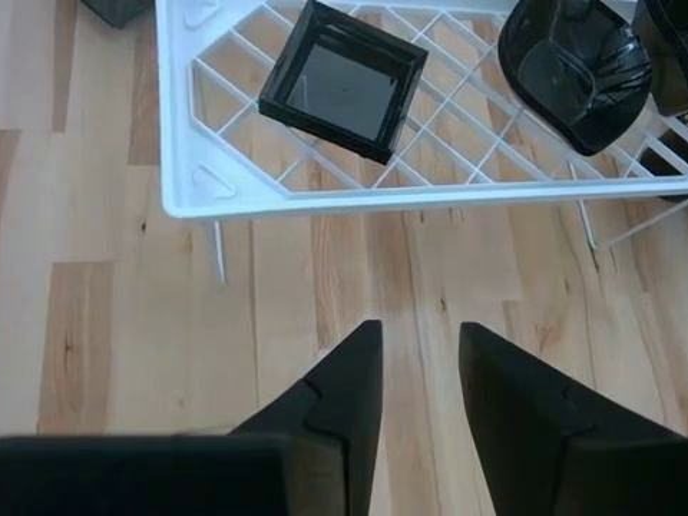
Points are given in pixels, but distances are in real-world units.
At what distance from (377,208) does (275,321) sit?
170mm

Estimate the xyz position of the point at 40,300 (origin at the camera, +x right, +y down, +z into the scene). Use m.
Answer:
(-0.205, 0.029, 0.330)

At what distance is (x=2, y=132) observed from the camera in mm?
359

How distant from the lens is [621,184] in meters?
0.244

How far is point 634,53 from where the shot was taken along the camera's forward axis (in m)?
0.211

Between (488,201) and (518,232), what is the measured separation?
0.645 ft

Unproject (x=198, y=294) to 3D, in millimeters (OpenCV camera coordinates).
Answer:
(-104, 27, 346)

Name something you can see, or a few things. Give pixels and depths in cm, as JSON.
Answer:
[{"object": "long white lattice-patterned tray", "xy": [205, 188], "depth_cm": 21.8}, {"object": "black wavy-edged plate", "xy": [575, 72], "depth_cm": 22.0}, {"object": "glossy black square plate", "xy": [343, 78], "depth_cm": 21.8}]

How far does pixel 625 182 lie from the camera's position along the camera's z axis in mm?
245

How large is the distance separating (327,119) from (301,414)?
0.558 feet

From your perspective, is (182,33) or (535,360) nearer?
(535,360)

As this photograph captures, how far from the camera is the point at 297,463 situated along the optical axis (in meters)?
0.037

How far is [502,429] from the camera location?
0.076 m

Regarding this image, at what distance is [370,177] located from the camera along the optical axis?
1.292ft

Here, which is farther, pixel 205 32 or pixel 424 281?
pixel 424 281

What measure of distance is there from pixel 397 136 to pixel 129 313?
23.1 centimetres

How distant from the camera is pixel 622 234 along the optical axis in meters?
0.415

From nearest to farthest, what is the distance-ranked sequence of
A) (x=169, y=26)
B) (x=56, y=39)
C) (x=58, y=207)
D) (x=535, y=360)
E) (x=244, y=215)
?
(x=535, y=360)
(x=244, y=215)
(x=169, y=26)
(x=58, y=207)
(x=56, y=39)
